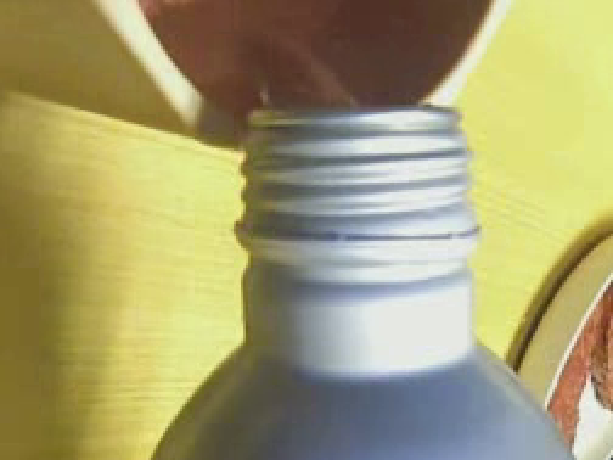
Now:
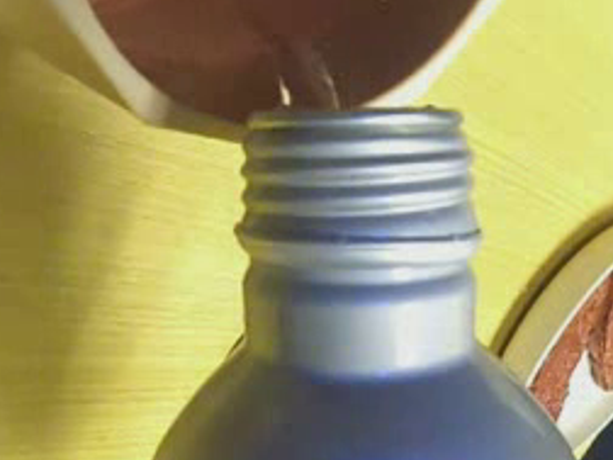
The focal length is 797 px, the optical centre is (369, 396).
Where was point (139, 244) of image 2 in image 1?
[147, 311]
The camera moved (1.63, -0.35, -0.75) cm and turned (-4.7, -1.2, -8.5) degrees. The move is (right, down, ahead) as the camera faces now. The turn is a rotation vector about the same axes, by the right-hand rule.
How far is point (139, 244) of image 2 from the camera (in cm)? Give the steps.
Match in image 1: (147, 311)
Lens distortion: too large to triangulate
Estimated depth ≈ 24.2 cm
